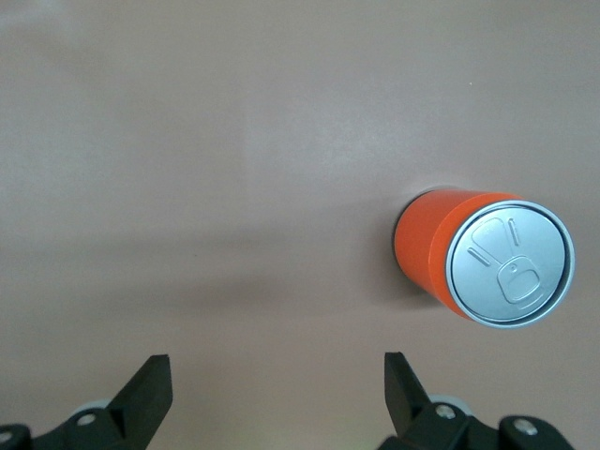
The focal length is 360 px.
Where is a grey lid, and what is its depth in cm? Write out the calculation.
Position in the image: (511, 253)
Edge pixels: (446, 264), (574, 264)
Size in the image = 574 − 446 = 128 px
True size ≈ 16.4 cm
Distance from the camera = focal length × true size / size in the image = 360 × 16.4 / 128 = 46.1 cm
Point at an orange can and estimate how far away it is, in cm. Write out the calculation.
Position in the image: (492, 253)
Edge pixels: (461, 315), (506, 193)
Size in the image = √((506 − 461)² + (315 − 193)²) = 130 px
True size ≈ 16.9 cm
Distance from the camera = focal length × true size / size in the image = 360 × 16.9 / 130 = 46.8 cm
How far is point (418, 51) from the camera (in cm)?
61.1
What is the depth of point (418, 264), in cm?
53.8
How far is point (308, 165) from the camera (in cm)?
63.1
